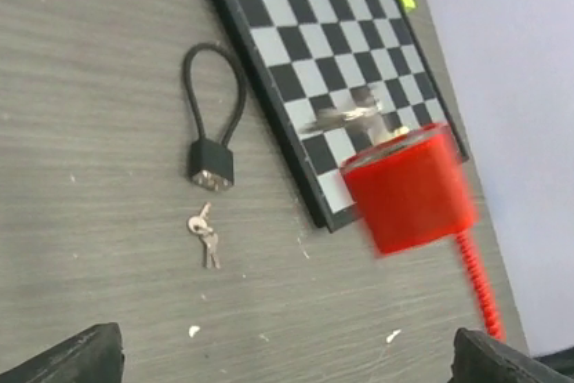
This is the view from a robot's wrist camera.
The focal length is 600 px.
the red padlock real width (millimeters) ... 32
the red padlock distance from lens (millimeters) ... 173
